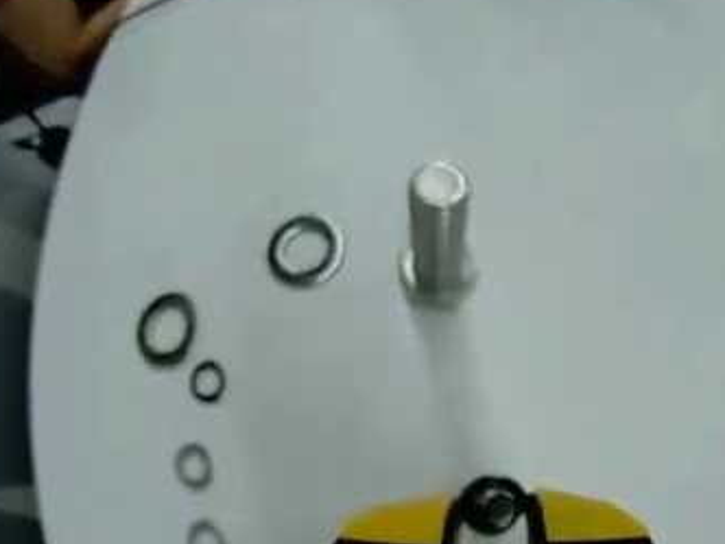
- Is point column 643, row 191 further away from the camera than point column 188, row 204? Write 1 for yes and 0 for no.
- 0
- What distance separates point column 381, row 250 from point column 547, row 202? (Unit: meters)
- ~0.082 meters
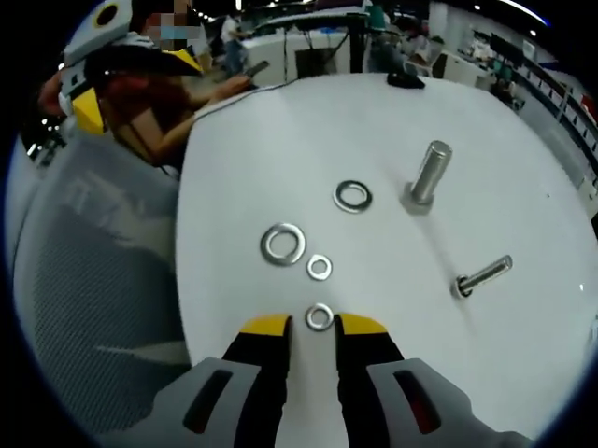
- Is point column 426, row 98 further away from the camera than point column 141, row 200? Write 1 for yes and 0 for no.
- 1
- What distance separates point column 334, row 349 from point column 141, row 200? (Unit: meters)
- ~0.236 meters
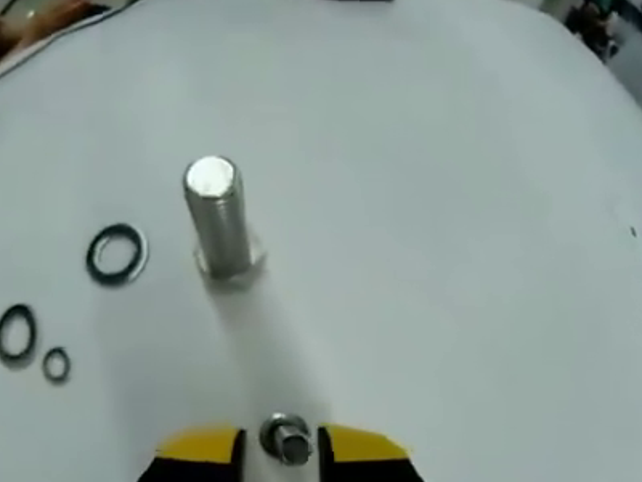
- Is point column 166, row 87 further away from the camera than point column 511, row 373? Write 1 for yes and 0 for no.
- 1
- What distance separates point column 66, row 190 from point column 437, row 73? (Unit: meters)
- ~0.307 meters
